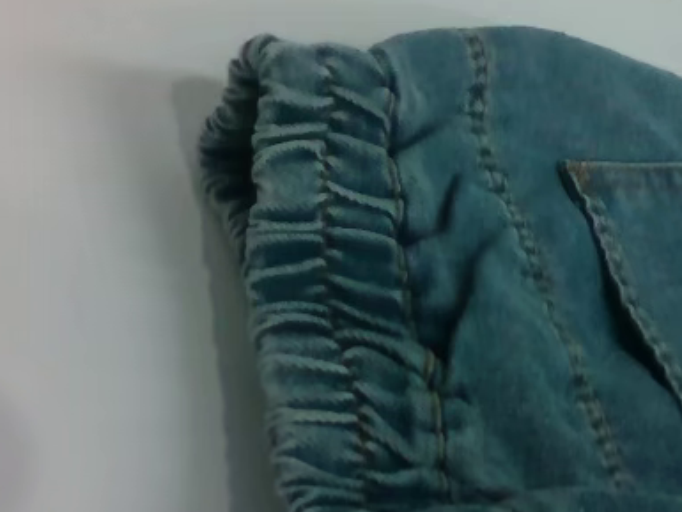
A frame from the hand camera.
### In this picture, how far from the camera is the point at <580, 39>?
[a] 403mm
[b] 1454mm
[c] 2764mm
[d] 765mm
a

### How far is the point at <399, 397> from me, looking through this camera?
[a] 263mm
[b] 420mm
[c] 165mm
a

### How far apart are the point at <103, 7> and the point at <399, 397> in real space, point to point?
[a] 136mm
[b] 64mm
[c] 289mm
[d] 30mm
a

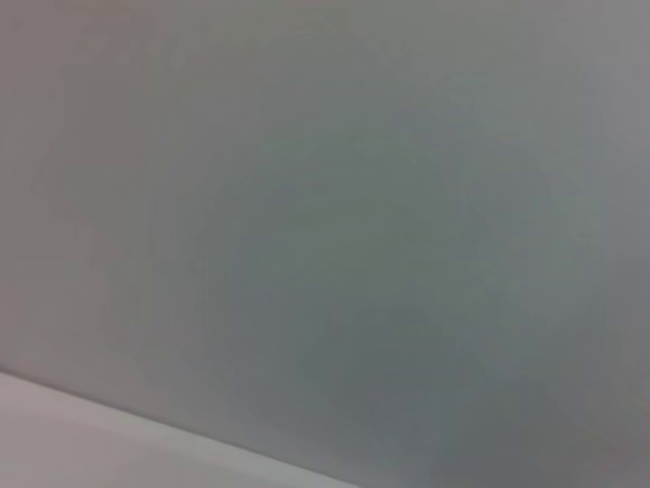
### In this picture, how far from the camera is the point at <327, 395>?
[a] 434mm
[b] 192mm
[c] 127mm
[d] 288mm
a

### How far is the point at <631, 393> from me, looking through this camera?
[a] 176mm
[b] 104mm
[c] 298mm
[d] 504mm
d

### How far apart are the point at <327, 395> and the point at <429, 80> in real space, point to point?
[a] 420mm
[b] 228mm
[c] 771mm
b

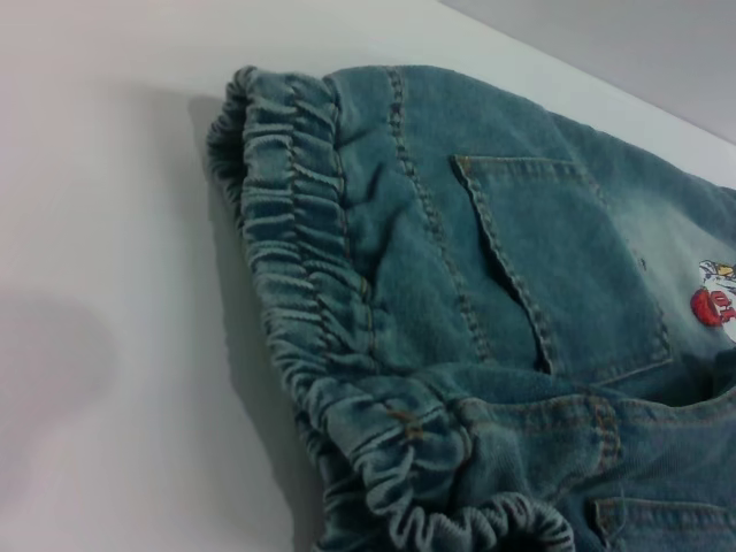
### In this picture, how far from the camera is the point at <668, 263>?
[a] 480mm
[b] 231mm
a

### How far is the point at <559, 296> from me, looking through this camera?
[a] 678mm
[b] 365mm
b

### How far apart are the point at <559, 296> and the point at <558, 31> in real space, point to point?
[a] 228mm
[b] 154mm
a

